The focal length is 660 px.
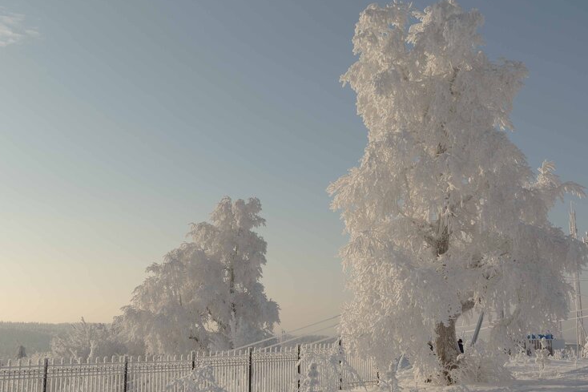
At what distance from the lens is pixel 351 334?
2153cm

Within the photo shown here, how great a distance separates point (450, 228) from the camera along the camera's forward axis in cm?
2268

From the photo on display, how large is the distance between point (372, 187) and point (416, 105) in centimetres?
344

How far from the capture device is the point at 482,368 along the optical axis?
22515 mm

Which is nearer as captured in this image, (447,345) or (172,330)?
(447,345)

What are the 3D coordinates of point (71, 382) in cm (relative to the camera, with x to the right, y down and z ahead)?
(-592, 496, 1757)

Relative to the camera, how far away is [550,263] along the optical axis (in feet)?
71.4

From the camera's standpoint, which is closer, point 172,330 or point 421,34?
point 421,34

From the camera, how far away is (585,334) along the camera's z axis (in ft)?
165

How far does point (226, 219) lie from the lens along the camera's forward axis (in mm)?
42354

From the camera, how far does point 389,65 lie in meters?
23.5

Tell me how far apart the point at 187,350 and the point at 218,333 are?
254 cm

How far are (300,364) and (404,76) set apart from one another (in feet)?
34.6

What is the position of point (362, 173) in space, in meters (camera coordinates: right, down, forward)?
(2.30, -0.77, 22.39)

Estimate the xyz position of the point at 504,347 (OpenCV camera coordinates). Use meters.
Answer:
(6.79, 4.88, 22.01)

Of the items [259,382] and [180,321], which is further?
[180,321]

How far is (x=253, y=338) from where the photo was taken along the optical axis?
135 ft

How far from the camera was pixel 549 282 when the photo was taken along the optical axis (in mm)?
21040

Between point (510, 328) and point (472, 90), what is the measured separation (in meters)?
7.86

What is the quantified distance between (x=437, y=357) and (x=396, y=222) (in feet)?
15.1

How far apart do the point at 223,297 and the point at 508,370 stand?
71.3 feet
